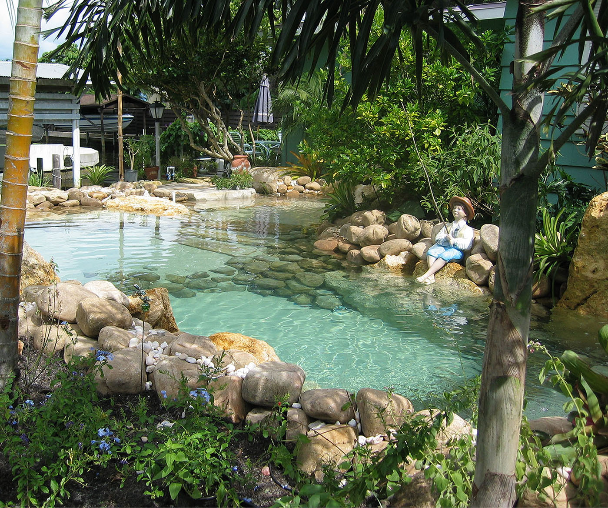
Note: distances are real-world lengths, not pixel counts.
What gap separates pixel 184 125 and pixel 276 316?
13164mm

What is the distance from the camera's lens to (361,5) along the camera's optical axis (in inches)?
95.2

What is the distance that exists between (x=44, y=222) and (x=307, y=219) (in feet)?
18.7

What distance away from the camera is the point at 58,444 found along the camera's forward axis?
269 cm

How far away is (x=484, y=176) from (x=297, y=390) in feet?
20.0

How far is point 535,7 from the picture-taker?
6.45 ft

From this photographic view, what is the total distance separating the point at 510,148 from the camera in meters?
2.04

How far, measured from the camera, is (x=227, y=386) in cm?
342

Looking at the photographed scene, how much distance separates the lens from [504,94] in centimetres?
951

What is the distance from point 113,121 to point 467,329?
23369 millimetres

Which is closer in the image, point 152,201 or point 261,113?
point 152,201

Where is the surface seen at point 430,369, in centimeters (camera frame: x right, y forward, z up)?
(118, 498, -108)

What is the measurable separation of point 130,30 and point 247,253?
218 inches

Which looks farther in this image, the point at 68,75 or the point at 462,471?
the point at 68,75

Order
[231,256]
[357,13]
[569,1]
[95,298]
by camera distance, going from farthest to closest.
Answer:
[231,256] → [95,298] → [357,13] → [569,1]

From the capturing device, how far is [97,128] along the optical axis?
26.8 m

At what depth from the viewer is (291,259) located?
885 cm

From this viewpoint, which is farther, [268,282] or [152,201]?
[152,201]

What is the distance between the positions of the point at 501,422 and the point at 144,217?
11.2m

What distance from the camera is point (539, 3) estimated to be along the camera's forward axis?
2.00 meters

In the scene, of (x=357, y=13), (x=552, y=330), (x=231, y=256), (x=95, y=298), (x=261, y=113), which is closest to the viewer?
(x=357, y=13)

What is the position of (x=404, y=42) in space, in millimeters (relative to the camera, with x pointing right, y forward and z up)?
(1765, 9312, 3694)

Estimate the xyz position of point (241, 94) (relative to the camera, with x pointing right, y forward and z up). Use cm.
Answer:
(-209, 1773, 531)
